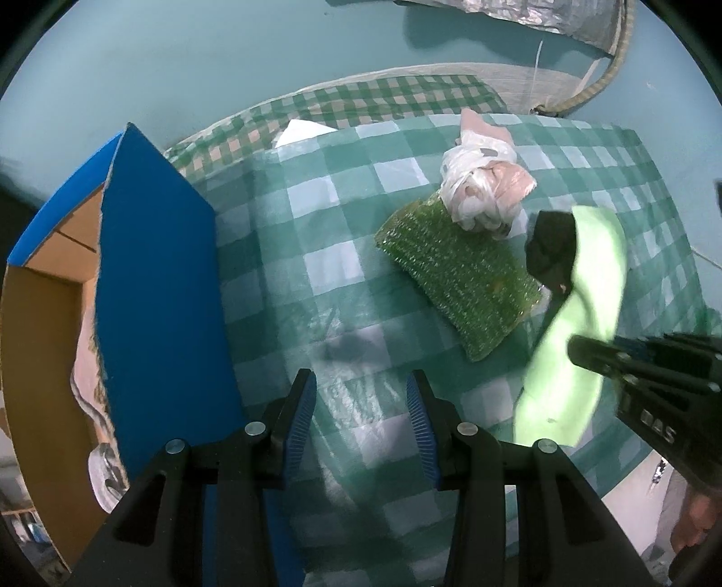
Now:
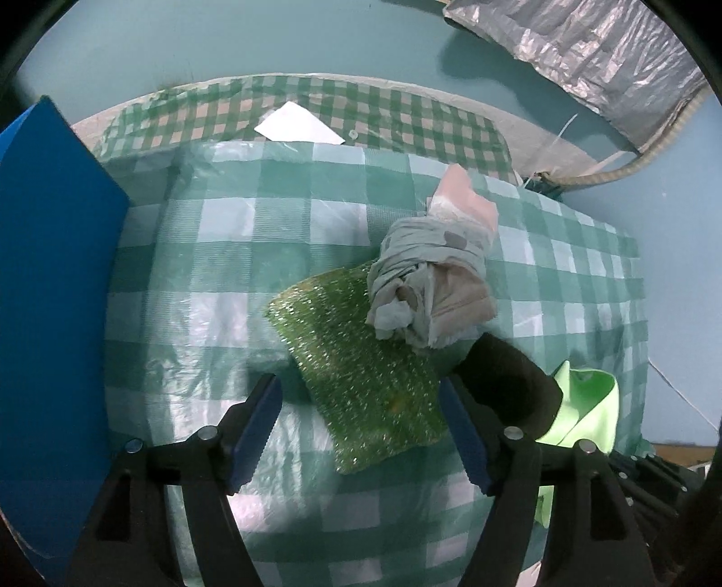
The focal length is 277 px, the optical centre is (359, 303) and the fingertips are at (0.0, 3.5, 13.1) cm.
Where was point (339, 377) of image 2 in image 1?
[447, 274]
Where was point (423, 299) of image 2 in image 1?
[485, 191]
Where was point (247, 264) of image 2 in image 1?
[343, 221]
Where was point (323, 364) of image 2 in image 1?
[432, 266]
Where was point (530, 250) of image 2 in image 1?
[547, 158]
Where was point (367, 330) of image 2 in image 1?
[453, 235]
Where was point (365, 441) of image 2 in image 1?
[483, 323]
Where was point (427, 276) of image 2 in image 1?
[481, 176]
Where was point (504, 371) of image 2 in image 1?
[565, 225]
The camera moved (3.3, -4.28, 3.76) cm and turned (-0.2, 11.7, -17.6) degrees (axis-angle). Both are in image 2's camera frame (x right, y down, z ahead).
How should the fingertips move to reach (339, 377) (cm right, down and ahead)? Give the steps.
Match in image 1: (447, 274)
Lens distortion: small
With the camera's turn undone = (447, 274) rotated by (0.2, -11.7, 17.6) degrees = (393, 293)
Disparity in y = 293 − 377 = -84 px
Pixels from centre = 293 − 303 = -10 px
Depth = (focal length × move down − pixels from centre × move ahead) ÷ disparity = (277 × (-4.28) − (-10) × 3.76) ÷ (-84) = (-1185.56 − (-37.6)) ÷ (-84) = -1147.96 ÷ (-84) = 13.7 cm
Right of the camera = (x − centre x) × depth ÷ focal length = (339 − 359) × 13.7 ÷ 277 = -1.0 cm
Down from the camera = (y − centre y) × depth ÷ focal length = (377 − 303) × 13.7 ÷ 277 = 3.7 cm
From the fingertips = (right, down, depth) − fingertips = (-1.0, 3.7, 13.7) − (0.0, 3.5, 13.1) = (-1.0, 0.2, 0.6) cm
Would the fingertips close on that exact spot? maybe
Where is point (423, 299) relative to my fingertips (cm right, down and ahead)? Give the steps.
Match in image 1: (485, 191)
Lens distortion: too large to triangulate
Depth ≈ 11.3 cm
Right of the camera = (x − centre x) × depth ÷ focal length = (423 − 359) × 11.3 ÷ 277 = 2.6 cm
Down from the camera = (y − centre y) × depth ÷ focal length = (299 − 303) × 11.3 ÷ 277 = -0.2 cm
From the fingertips = (right, down, depth) − fingertips = (2.6, -0.2, 11.3) − (0.0, 3.5, 13.1) = (2.6, -3.7, -1.8) cm
Would the fingertips close on that exact spot? no
